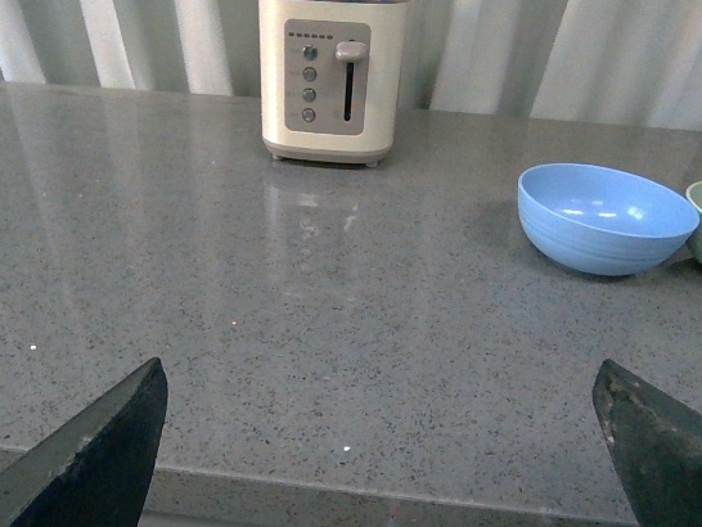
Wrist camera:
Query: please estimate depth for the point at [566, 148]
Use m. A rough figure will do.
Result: The camera is 0.70 m from the point at [566, 148].
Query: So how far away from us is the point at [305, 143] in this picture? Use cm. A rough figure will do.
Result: Close to 55 cm.
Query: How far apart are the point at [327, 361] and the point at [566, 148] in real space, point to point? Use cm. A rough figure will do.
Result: Straight line: 53 cm.
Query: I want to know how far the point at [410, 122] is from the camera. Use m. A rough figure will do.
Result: Roughly 0.76 m from the viewpoint.
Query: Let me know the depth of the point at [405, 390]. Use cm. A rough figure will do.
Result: Its depth is about 30 cm.
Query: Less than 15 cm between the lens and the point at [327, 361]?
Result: No
